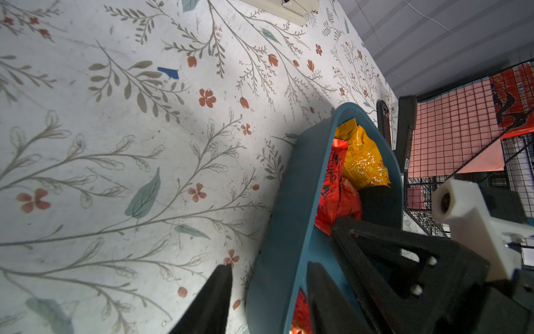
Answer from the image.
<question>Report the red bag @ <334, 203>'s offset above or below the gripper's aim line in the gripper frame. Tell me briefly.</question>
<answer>It's 2.2 cm down.</answer>
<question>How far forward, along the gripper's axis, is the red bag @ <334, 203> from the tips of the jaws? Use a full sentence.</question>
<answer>For the fingertips to be even with the red bag @ <334, 203>, the arm must advance 8.3 cm.</answer>
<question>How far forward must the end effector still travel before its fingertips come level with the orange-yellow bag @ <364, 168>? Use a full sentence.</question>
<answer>The orange-yellow bag @ <364, 168> lies ahead of the gripper tips, along the gripper axis, by 13.7 cm.</answer>
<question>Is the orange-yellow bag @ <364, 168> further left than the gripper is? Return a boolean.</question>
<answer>False</answer>
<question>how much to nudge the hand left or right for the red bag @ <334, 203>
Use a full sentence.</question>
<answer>The sideways correction needed to align the end effector with the red bag @ <334, 203> is 6.5 cm to the right.</answer>
